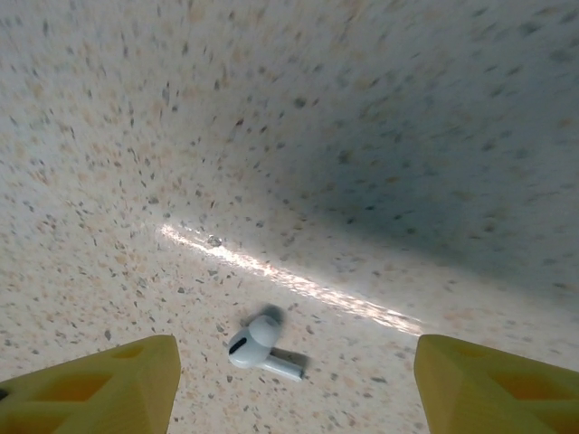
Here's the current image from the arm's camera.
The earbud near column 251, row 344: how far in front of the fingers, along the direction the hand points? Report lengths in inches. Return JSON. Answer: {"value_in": 1.3}
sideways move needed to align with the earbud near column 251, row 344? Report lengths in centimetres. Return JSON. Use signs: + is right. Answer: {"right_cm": -1.6}
